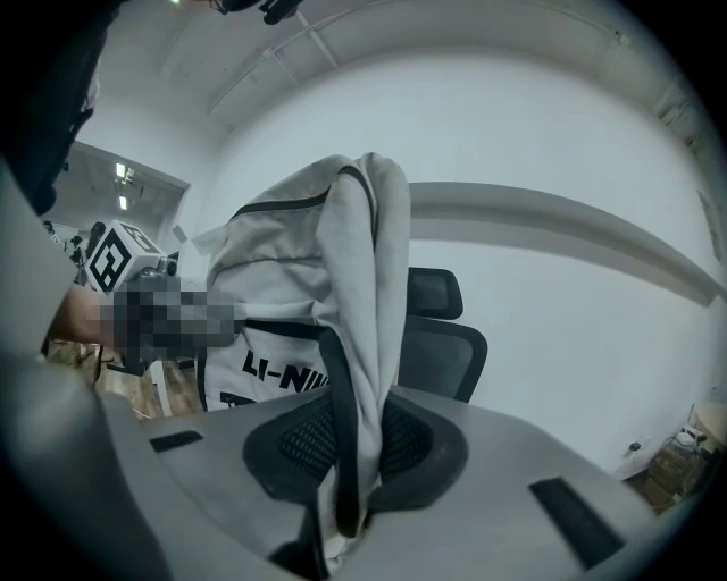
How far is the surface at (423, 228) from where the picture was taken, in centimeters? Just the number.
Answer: 63.2
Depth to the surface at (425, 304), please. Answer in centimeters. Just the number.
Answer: 52.1
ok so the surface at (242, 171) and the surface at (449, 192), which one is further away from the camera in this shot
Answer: surface at (242, 171)
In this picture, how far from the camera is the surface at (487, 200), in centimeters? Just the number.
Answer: 49.9
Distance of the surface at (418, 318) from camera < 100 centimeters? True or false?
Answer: true
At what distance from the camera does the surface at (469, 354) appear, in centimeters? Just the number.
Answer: 44.0
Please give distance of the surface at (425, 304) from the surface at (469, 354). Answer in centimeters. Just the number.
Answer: 20.1
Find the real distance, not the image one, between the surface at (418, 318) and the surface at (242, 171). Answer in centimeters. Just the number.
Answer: 138.4
